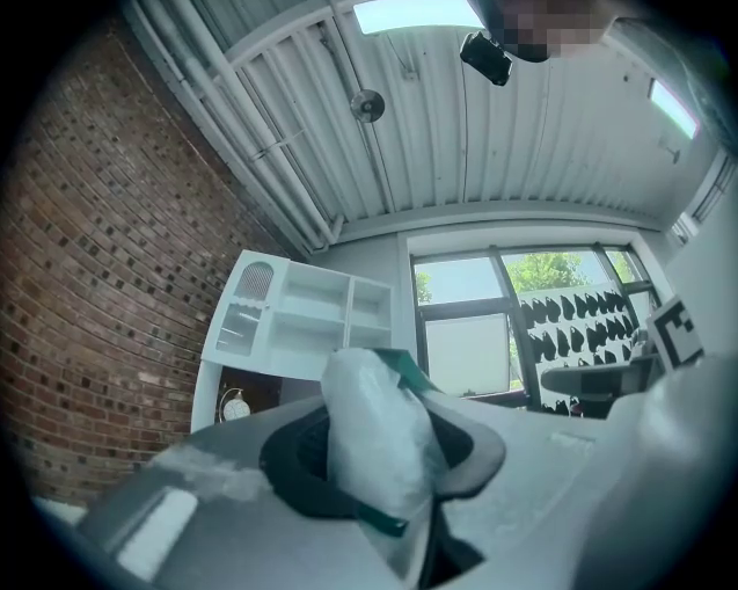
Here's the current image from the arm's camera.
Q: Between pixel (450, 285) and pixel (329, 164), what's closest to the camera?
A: Pixel (329, 164).
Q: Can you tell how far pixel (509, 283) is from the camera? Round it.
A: 136 cm.
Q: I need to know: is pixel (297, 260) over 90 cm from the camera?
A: Yes.
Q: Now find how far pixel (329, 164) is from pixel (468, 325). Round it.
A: 192 cm.
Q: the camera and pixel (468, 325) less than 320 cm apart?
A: Yes.
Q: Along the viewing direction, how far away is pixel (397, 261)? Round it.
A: 156 cm.
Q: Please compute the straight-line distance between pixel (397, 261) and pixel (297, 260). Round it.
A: 105 cm.
